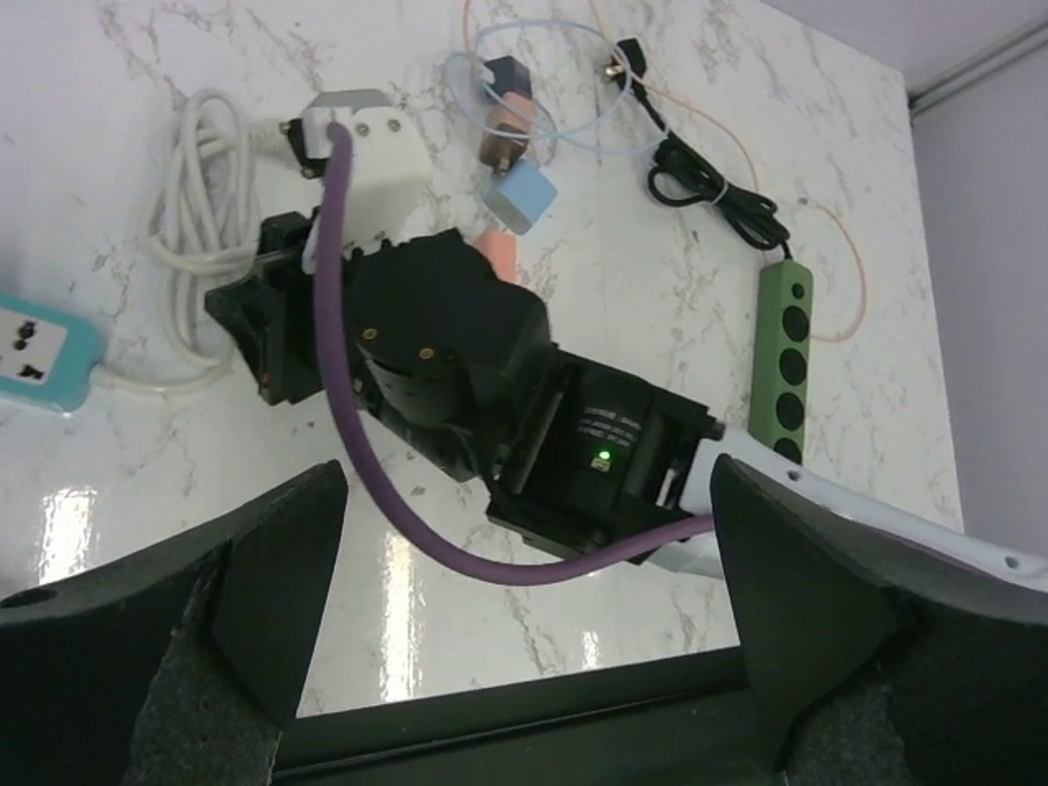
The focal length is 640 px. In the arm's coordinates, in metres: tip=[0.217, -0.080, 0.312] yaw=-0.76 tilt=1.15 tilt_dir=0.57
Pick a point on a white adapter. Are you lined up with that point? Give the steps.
White adapter: pixel (390, 156)
Going straight down, the gripper lands at: (311, 513)
Offset right in the picture ≈ -0.005 m (as if seen from straight overhead; perspective puts the point's pixel right of the landing spot)
Offset up in the picture ≈ 0.151 m
Picture right, in the arm's axes = (cos(yaw), sin(yaw)) = (cos(-0.76), sin(-0.76)) = (0.725, -0.689)
Picture up, in the arm's axes = (-sin(yaw), cos(yaw)) = (0.689, 0.725)
Move = offset right * picture right + offset up * picture up = -0.005 * (0.725, -0.689) + 0.151 * (0.689, 0.725) = (0.100, 0.113) m
Target = tip + move = (0.217, -0.080) + (0.100, 0.113) = (0.317, 0.033) m
Distance to move = sqrt(0.100^2 + 0.113^2) = 0.151 m
Lined up (within 0.02 m)? 0.151 >= 0.02, so no
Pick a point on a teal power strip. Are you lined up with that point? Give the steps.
Teal power strip: pixel (53, 347)
Going straight down, the gripper lands at: (311, 513)
Offset right in the picture ≈ -0.145 m
Offset up in the picture ≈ 0.084 m
Picture right, in the arm's axes = (cos(yaw), sin(yaw)) = (cos(-0.76), sin(-0.76)) = (0.725, -0.689)
Picture up, in the arm's axes = (-sin(yaw), cos(yaw)) = (0.689, 0.725)
Move = offset right * picture right + offset up * picture up = -0.145 * (0.725, -0.689) + 0.084 * (0.689, 0.725) = (-0.047, 0.161) m
Target = tip + move = (0.217, -0.080) + (-0.047, 0.161) = (0.170, 0.081) m
Distance to move = sqrt((-0.047)^2 + 0.161^2) = 0.168 m
Lined up (within 0.02 m)? 0.168 >= 0.02, so no
